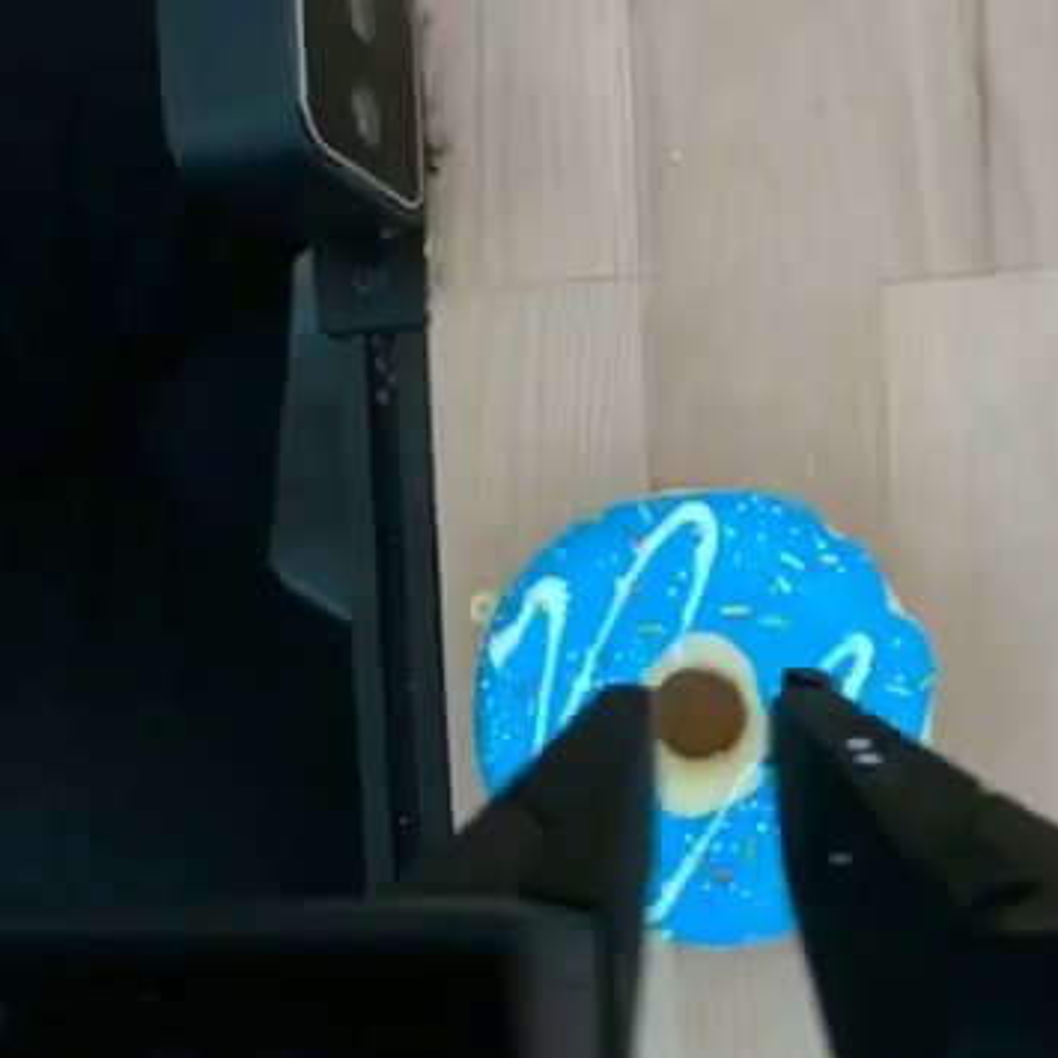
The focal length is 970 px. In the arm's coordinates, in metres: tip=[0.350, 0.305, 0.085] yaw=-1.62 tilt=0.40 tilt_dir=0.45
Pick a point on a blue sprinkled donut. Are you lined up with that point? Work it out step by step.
Blue sprinkled donut: pixel (701, 716)
Going straight down, the gripper lands at: (747, 649)
Error right in the picture ≈ -0.008 m
Error up in the picture ≈ -0.012 m
Picture right, in the arm's axes = (cos(yaw), sin(yaw)) = (cos(-1.62), sin(-1.62)) = (-0.049, -0.999)
Picture up, in the arm's axes = (-sin(yaw), cos(yaw)) = (0.999, -0.049)
Move = error right × picture right + error up × picture up = -0.008 × (-0.049, -0.999) + (-0.012) × (0.999, -0.049) = (-0.012, 0.009) m
Goal = tip + move = (0.350, 0.305) + (-0.012, 0.009) = (0.338, 0.314) m
Length of the move = √((-0.012)² + 0.009²) = 0.015 m
Lined up (within 0.02 m)? 0.015 < 0.02, so yes
